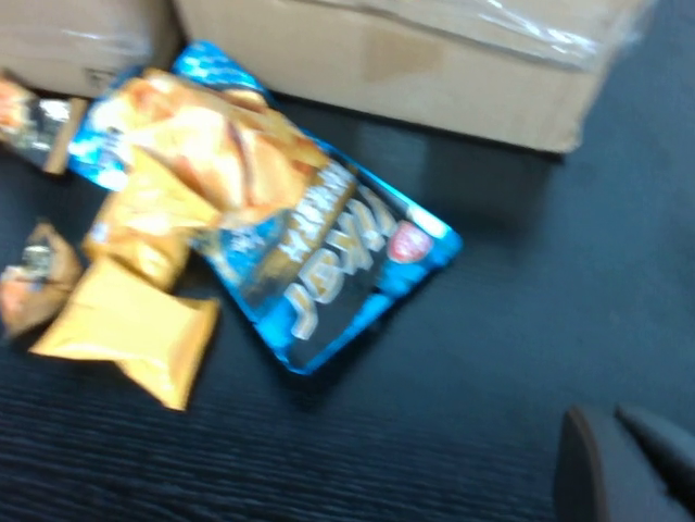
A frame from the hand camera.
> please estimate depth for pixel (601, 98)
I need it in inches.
20.0
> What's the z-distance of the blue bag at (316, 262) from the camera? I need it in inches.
15.4
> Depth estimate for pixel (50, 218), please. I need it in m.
0.454
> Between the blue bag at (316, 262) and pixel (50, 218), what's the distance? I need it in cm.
19.7
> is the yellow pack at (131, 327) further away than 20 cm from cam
yes
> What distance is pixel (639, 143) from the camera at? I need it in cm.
49.0
